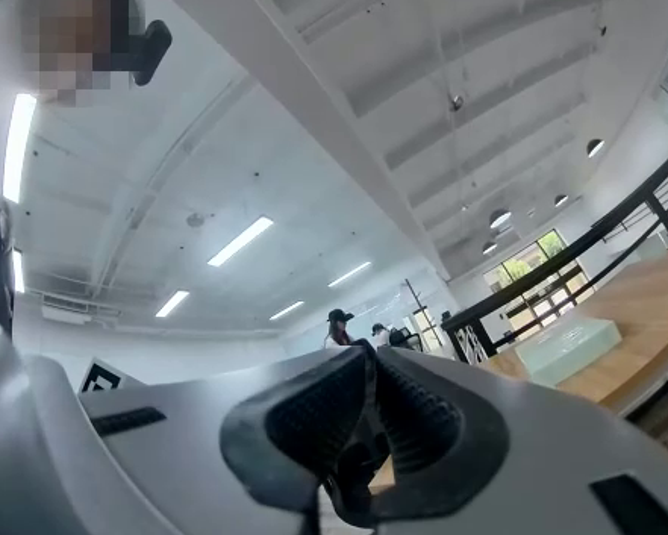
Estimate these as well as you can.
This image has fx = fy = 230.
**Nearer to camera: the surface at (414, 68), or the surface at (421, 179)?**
the surface at (414, 68)

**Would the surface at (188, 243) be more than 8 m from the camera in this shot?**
no

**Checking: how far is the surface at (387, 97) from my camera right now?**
2.31 m

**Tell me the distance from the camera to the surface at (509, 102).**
2.83 m

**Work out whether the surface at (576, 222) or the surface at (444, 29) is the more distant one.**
the surface at (576, 222)

